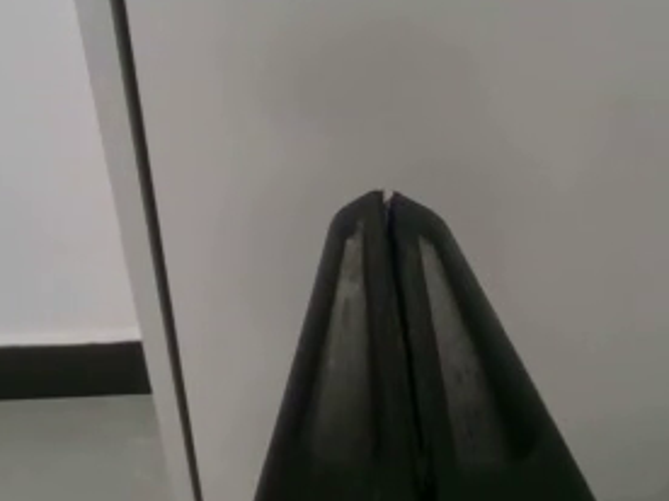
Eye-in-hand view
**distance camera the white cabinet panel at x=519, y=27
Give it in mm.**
185 millimetres or so.

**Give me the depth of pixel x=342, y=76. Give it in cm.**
That's 18.4 centimetres.

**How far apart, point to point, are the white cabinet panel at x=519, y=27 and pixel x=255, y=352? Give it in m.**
Around 0.125 metres.

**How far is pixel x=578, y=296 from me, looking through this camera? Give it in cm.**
Estimated at 25.9 centimetres.

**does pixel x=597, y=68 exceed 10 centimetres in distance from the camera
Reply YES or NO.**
YES.

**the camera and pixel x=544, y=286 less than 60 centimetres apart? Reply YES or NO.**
YES.

